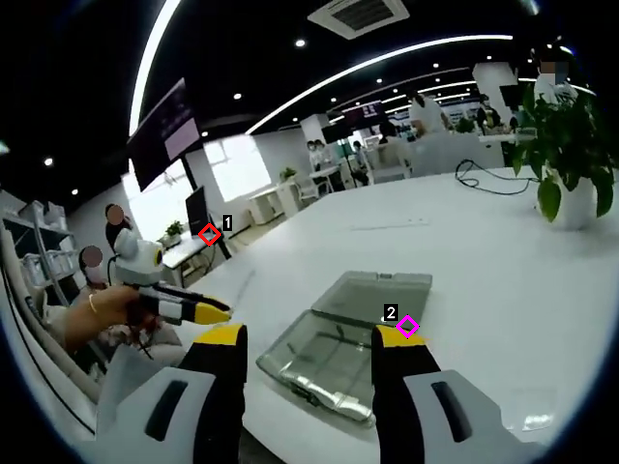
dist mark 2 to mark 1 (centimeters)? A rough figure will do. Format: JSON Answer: {"answer_cm": 88}
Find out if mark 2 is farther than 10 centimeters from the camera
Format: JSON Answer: {"answer": true}
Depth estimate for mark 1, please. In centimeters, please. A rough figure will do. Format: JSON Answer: {"answer_cm": 86}
